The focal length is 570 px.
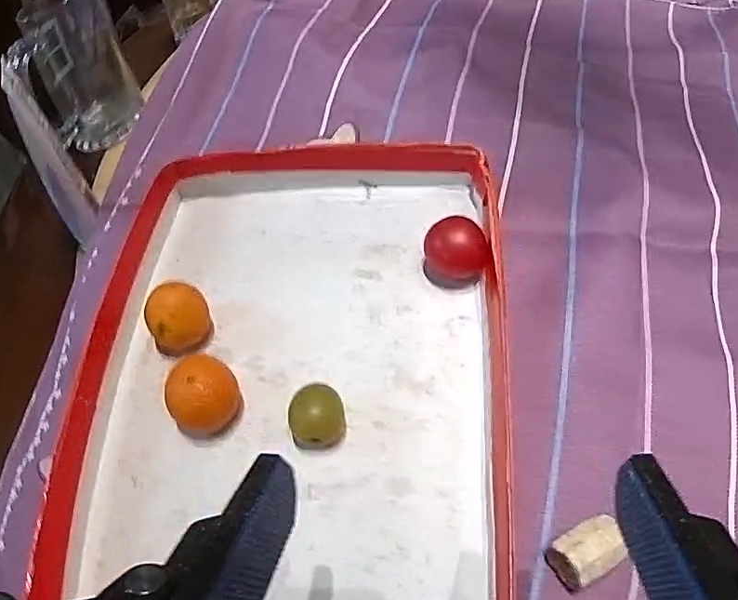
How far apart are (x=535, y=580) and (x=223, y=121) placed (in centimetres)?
35.4

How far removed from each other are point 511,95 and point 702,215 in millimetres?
154

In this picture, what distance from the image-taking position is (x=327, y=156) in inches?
13.08

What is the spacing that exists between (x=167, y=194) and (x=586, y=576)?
0.313 metres

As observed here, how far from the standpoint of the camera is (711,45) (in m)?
0.395

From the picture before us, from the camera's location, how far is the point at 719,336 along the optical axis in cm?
25.3

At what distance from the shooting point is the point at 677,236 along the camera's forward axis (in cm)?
29.1

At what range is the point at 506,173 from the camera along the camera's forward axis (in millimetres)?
335

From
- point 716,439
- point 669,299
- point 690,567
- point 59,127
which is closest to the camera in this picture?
point 690,567

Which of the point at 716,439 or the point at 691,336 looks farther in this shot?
the point at 691,336

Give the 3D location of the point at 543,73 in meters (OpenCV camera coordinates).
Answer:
(0.124, -0.168, 0.384)

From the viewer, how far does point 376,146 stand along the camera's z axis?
0.323 m

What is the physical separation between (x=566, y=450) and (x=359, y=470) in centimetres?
9.2

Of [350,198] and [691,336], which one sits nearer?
[691,336]

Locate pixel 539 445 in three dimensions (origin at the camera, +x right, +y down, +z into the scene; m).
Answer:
(0.074, 0.064, 0.237)

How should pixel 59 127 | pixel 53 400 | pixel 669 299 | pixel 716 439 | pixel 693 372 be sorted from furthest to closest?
pixel 59 127
pixel 53 400
pixel 669 299
pixel 693 372
pixel 716 439

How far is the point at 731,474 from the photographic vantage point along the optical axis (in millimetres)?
212

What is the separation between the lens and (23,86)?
0.983ft

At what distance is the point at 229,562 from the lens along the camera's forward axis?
0.085 m

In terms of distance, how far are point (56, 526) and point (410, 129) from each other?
312 millimetres

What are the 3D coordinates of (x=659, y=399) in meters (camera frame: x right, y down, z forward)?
(0.135, 0.047, 0.240)

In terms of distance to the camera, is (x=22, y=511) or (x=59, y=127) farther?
(x=59, y=127)

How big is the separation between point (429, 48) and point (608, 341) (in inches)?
10.20
